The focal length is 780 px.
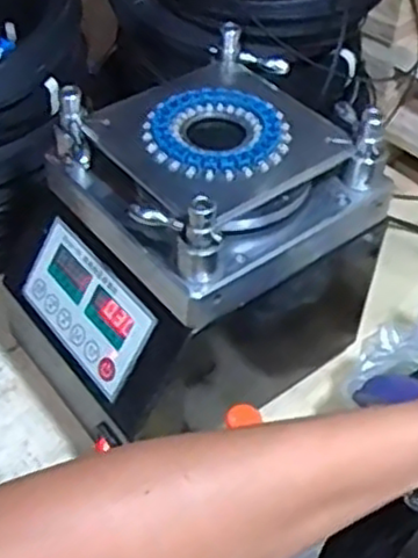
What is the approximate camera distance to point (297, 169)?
0.629m

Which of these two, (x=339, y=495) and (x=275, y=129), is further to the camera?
(x=275, y=129)

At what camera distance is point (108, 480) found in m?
0.305

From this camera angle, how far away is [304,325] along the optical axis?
2.656 feet

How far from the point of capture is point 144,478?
30.8 cm

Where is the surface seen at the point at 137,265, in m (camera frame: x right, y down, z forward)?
(-0.056, -0.011, 0.615)

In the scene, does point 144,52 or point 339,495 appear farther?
point 144,52

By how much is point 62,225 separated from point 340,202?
0.241m

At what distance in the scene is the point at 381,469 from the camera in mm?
351

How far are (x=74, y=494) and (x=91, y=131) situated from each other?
0.405 m

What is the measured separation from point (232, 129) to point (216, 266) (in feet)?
0.481

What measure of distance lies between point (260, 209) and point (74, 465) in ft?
1.093

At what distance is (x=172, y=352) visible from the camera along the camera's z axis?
0.609 metres

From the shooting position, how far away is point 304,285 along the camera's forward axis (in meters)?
0.776

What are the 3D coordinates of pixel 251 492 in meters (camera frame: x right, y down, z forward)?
(0.016, 0.085, 0.324)

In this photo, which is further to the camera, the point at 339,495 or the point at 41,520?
the point at 339,495

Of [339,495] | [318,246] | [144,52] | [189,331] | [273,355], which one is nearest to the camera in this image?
[339,495]

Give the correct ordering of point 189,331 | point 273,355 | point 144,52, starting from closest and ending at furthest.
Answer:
point 189,331, point 273,355, point 144,52

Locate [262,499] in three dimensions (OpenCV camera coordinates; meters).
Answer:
(0.021, 0.088, 0.326)

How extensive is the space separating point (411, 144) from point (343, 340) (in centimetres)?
50.0

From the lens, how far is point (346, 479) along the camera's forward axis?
0.344m

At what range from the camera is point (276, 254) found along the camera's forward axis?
2.011 feet

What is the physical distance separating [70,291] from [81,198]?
0.277 ft
